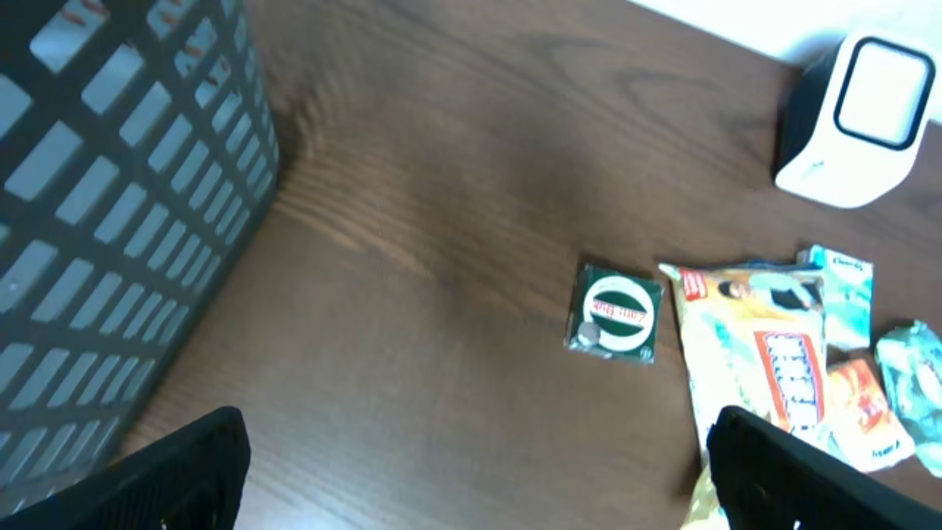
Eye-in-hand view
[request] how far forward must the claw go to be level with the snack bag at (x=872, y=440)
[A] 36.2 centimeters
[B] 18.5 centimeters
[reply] [B]
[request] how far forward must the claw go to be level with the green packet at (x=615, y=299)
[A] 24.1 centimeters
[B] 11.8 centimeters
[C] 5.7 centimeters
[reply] [A]
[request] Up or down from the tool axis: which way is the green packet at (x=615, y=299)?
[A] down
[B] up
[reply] [A]
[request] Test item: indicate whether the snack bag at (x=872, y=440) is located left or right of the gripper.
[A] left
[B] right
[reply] [B]
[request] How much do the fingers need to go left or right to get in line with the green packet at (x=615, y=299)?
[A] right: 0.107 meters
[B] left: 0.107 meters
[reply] [A]
